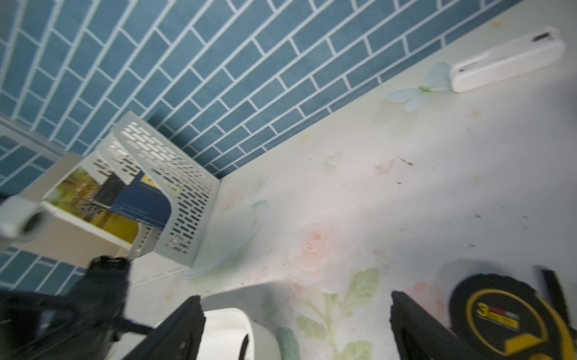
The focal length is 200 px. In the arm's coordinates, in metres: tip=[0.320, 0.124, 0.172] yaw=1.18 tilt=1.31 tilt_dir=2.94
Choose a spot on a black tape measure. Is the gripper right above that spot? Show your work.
Black tape measure: pixel (511, 326)
Where the gripper would land: (393, 354)
Error right in the picture ≈ 0.089 m
Error up in the picture ≈ 0.004 m
Picture right, in the arm's axes = (cos(yaw), sin(yaw)) = (cos(1.18), sin(1.18)) = (0.381, 0.925)
Picture up, in the arm's axes = (-sin(yaw), cos(yaw)) = (-0.925, 0.381)
Move = error right × picture right + error up × picture up = 0.089 × (0.381, 0.925) + 0.004 × (-0.925, 0.381) = (0.030, 0.084) m
Target = tip + move = (0.320, 0.124) + (0.030, 0.084) = (0.350, 0.208) m
Distance to move = √(0.030² + 0.084²) = 0.089 m
Lined up (within 0.02 m)? 0.089 ≥ 0.02, so no
